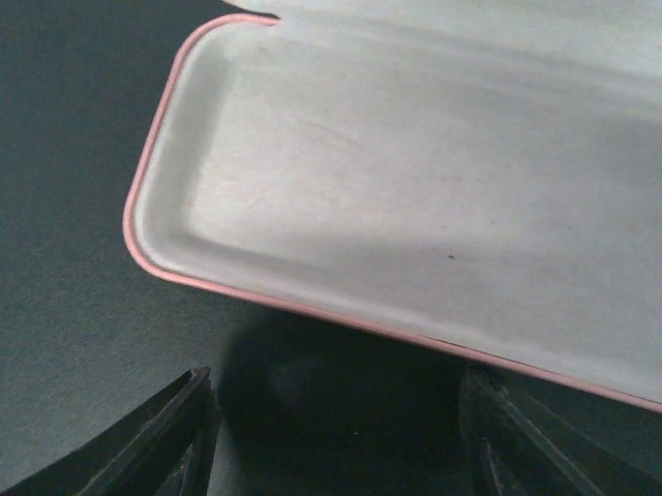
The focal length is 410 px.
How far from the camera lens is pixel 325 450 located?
0.321ft

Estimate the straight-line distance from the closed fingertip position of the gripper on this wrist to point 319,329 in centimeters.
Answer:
1.5

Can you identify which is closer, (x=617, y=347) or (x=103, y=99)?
(x=617, y=347)

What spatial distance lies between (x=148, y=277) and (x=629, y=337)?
0.12 meters

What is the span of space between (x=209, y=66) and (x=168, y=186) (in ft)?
0.11

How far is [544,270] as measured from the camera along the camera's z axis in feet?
0.32

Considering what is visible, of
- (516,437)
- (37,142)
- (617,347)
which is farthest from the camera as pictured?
(37,142)

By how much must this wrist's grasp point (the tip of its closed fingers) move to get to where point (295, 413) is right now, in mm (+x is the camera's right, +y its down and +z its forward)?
(-11, 7, 4)

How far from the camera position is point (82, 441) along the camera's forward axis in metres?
0.10

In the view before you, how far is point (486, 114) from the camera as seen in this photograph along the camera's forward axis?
0.10 metres

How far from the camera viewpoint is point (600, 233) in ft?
0.32

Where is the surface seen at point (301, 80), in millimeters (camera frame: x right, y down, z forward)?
(-7, -44, 106)

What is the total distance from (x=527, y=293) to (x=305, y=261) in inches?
2.16

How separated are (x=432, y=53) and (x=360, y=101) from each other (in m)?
0.02

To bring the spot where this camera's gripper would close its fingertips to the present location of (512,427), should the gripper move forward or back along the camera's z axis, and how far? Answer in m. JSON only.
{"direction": "back", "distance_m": 0.029}

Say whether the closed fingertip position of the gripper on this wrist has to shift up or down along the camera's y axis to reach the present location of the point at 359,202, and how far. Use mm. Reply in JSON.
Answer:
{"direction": "up", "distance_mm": 45}

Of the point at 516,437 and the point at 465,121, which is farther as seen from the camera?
the point at 465,121

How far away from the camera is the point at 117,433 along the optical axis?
6.5 centimetres

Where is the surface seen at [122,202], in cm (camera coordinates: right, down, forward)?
(-5.6, -1.3, 11.1)

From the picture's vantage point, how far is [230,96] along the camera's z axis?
0.349 feet

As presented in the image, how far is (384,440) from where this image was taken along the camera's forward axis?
0.319 feet

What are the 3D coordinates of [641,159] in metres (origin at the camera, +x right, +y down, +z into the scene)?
(0.079, -0.022, 0.100)

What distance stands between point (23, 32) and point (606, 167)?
170 mm

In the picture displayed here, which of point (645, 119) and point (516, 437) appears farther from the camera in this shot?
point (645, 119)

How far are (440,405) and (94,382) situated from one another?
8.8cm

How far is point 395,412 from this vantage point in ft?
0.32

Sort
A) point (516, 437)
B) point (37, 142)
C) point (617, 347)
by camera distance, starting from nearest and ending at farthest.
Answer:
1. point (516, 437)
2. point (617, 347)
3. point (37, 142)
